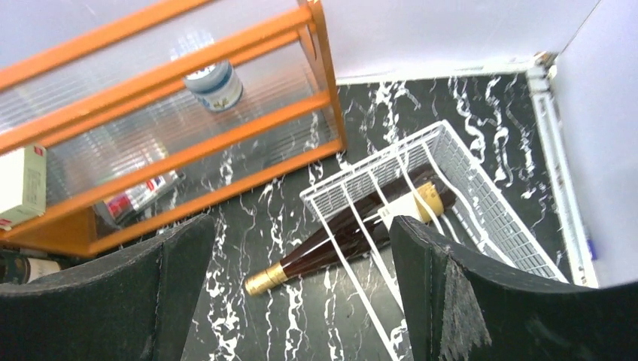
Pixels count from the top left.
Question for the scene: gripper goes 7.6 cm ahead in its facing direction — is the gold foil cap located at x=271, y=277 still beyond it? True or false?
true

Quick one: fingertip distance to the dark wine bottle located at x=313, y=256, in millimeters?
323

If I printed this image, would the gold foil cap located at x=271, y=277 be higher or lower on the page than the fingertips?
lower

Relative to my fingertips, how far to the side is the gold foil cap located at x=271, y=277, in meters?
0.060 left

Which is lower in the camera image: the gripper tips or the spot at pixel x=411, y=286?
the spot at pixel x=411, y=286

